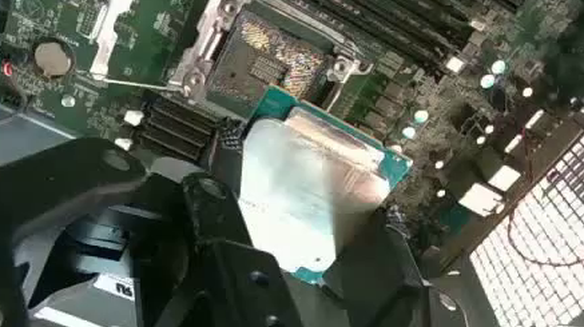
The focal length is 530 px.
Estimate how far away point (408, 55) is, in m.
0.299
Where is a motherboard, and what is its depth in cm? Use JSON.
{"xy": [409, 20], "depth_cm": 28.9}
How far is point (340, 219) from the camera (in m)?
0.151
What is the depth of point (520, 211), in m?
0.311
